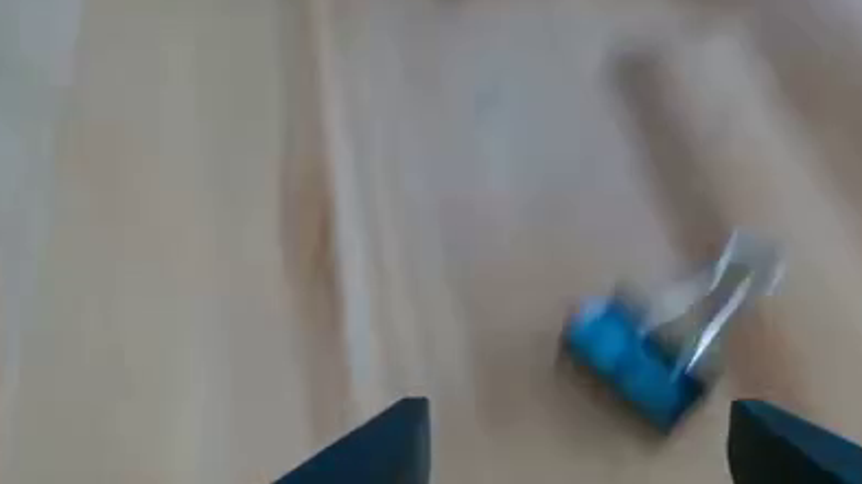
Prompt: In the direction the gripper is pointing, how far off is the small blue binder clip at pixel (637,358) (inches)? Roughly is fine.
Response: About 2 in.

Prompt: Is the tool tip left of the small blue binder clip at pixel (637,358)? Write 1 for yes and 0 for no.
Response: 1

